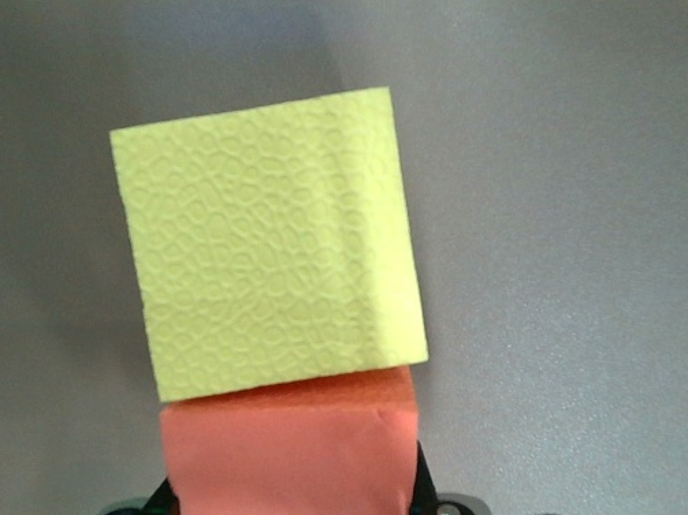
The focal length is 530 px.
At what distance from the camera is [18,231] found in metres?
0.186

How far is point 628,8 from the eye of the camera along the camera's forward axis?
16.6cm

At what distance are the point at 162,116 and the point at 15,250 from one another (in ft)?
0.237

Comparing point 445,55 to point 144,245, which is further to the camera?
point 445,55

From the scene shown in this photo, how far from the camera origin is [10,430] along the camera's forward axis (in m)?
0.190

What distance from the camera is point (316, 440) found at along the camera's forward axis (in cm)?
11.7

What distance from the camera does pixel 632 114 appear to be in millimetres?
167

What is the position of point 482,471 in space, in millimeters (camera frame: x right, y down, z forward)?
(47, 73, 177)

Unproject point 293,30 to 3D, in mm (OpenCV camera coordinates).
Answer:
(-17, -74, 175)

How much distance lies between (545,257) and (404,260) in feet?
0.268

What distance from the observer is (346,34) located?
0.569 ft

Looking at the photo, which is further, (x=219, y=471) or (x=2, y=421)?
(x=2, y=421)

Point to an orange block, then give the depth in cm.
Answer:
[290, 476], 11.8 cm

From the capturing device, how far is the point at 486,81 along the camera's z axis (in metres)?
0.171

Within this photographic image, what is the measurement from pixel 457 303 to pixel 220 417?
8.8 cm

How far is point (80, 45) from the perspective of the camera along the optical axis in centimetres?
18.1

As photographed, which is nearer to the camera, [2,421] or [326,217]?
[326,217]

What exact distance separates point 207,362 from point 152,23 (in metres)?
0.128
